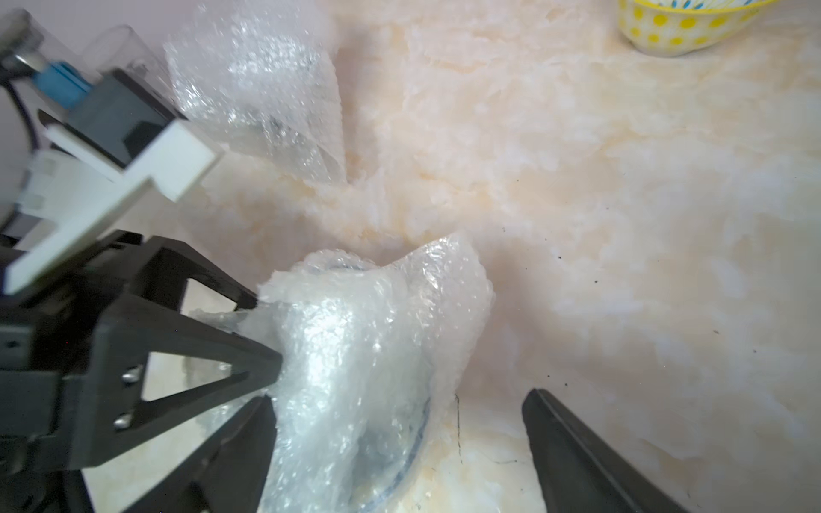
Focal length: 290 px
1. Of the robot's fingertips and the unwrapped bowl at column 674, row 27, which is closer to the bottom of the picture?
the robot's fingertips
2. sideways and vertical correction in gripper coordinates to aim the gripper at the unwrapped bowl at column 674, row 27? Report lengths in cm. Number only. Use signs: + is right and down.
+19.9, -12.9
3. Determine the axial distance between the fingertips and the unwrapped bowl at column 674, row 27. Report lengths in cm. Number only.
19.4
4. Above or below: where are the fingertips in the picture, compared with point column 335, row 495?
above
